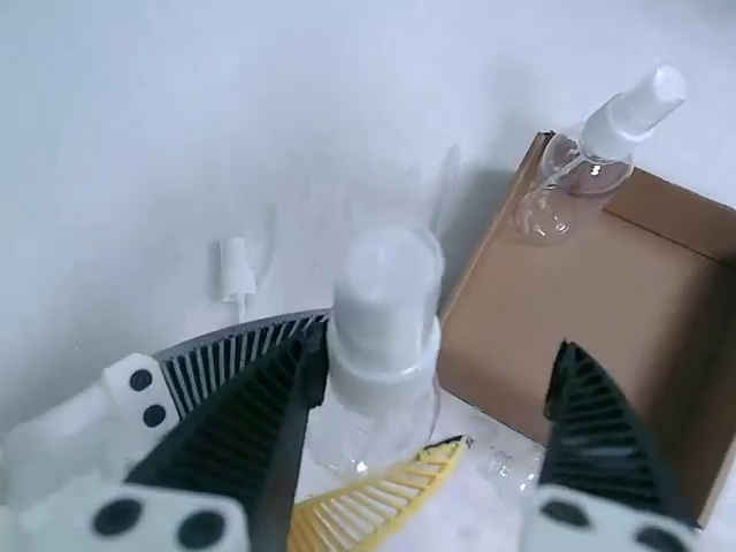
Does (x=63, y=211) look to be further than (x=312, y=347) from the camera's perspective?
Yes

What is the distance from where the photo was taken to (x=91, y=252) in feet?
1.216

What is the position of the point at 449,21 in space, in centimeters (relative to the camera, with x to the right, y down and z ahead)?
(6.4, -18.0, 38.3)

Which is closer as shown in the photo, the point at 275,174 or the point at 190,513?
the point at 190,513

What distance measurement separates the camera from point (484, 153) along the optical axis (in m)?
0.357

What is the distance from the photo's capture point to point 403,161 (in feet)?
1.185

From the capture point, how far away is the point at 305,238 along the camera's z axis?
14.02 inches

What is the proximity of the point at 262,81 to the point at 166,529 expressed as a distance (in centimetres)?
36.5

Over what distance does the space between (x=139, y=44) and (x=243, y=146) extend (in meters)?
0.126

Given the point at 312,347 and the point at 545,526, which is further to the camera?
the point at 312,347

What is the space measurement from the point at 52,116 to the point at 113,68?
0.059 meters

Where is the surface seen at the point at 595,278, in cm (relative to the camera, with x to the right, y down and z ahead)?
(14.4, 0.7, 32.4)

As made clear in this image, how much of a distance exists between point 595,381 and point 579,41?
33.2 centimetres

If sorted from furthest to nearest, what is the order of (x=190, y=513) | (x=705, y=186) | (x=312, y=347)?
(x=705, y=186), (x=312, y=347), (x=190, y=513)

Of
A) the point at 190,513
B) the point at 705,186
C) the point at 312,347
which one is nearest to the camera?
the point at 190,513

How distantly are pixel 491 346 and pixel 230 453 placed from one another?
0.253 m

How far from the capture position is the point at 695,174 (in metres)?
0.337

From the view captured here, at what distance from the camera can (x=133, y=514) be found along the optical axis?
0.074 m

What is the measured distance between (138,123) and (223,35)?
0.308 ft

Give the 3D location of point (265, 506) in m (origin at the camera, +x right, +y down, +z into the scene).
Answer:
(-0.016, 0.039, 0.085)

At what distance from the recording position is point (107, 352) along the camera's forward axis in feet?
1.148

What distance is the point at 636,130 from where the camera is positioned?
0.652 ft

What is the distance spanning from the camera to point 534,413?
30.9 cm
